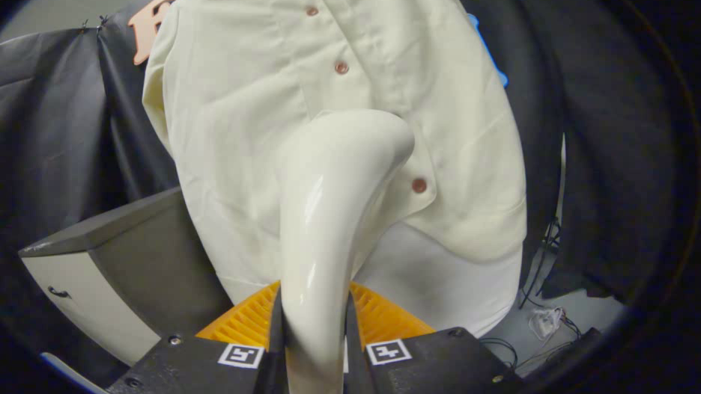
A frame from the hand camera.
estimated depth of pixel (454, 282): 259 millimeters
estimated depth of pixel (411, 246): 255 millimeters
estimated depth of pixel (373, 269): 256 millimeters
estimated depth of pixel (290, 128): 225 millimeters
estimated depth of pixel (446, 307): 263 millimeters
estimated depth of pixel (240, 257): 240 millimeters
